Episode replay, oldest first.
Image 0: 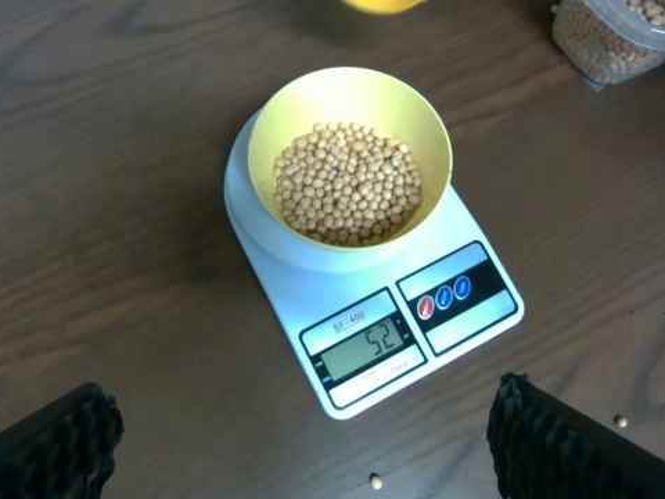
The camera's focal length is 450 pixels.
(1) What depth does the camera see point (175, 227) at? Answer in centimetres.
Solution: Roughly 33.1 cm from the viewpoint.
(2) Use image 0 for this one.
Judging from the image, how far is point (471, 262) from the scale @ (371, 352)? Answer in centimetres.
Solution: The distance is about 9.2 cm.
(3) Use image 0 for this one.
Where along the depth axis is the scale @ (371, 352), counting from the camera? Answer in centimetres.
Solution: Depth: 29.2 cm.
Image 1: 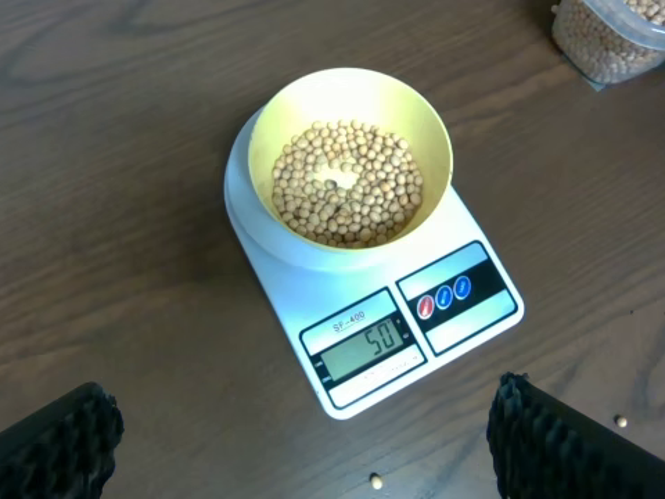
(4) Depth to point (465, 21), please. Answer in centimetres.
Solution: Close to 40.6 cm.
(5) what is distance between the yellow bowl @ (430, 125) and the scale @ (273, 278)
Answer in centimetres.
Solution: Roughly 13.8 cm in a straight line.
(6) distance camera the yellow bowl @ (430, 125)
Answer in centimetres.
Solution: Roughly 28.0 cm.
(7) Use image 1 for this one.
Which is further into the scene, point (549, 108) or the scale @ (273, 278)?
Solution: I'd go with point (549, 108).
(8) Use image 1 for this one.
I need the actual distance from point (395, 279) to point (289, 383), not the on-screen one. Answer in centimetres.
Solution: That's roughly 10.0 cm.
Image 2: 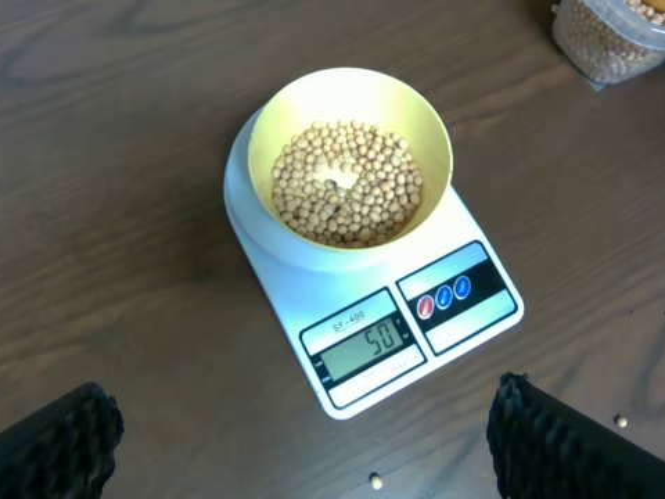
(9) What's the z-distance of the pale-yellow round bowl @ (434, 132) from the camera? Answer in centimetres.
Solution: Somewhere near 28.0 cm.
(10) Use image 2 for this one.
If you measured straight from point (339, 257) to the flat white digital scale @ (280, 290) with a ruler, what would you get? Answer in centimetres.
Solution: The distance is about 5.8 cm.
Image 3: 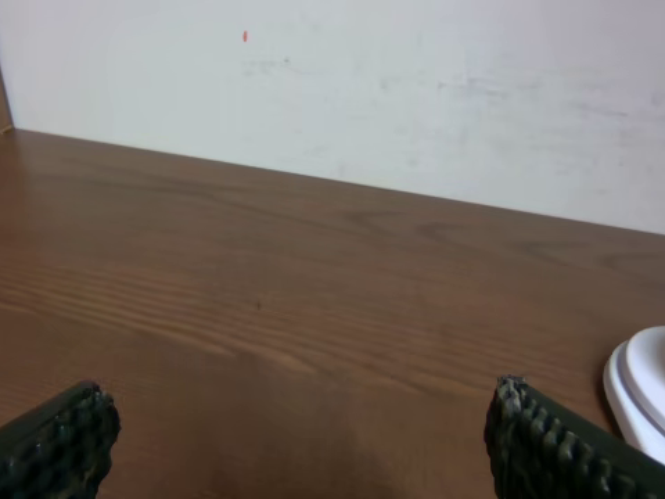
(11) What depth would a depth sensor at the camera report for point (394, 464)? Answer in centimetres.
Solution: The depth is 26.5 cm.
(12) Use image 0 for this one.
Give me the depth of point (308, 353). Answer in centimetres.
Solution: About 28.7 cm from the camera.
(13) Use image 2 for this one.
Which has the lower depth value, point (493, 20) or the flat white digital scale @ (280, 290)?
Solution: The flat white digital scale @ (280, 290), by the look of it.
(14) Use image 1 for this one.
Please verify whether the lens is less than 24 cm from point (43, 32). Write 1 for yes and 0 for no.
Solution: 0
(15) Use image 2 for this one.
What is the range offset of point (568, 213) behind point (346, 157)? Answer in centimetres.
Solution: Estimated 5.0 cm.
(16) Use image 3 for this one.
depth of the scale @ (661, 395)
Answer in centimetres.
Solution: I'd estimate 29.5 cm.
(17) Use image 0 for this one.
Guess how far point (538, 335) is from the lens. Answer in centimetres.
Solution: Roughly 32.0 cm from the viewpoint.
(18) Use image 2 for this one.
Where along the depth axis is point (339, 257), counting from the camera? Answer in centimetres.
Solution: Somewhere near 25.8 cm.
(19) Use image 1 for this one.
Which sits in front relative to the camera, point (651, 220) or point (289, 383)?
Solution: The nearer one is point (289, 383).
